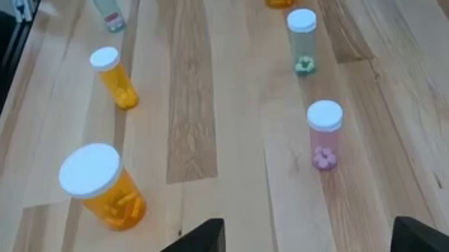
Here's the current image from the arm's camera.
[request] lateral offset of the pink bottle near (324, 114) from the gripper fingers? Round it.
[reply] Right 3cm
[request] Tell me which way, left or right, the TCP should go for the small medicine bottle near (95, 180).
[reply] Left
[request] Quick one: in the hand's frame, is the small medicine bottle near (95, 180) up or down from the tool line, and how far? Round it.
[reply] Down 6cm
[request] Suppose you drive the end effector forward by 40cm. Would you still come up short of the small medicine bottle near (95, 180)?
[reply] Nope
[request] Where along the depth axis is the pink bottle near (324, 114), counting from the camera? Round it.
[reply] 31cm
